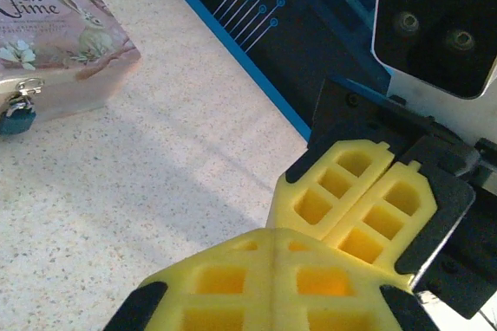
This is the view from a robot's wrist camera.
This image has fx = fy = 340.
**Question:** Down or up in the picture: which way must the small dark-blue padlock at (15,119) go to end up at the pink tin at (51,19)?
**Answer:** up

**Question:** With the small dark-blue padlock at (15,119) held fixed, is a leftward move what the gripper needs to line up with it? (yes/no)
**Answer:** yes

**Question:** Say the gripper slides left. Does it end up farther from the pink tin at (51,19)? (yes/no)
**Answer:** no

